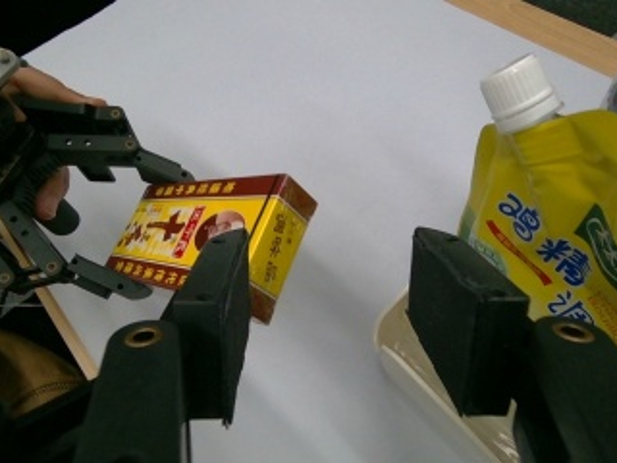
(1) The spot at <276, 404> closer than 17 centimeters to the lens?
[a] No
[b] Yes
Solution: [a]
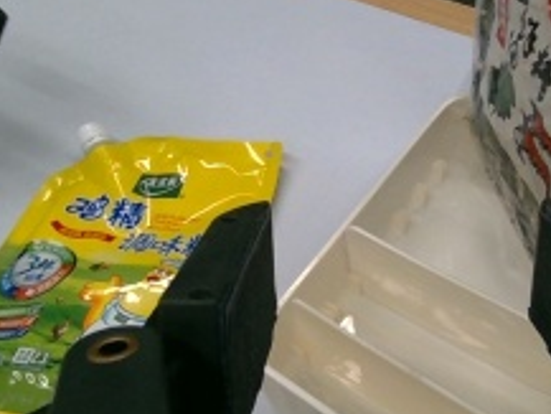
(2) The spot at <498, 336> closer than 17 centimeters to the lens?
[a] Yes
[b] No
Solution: [b]
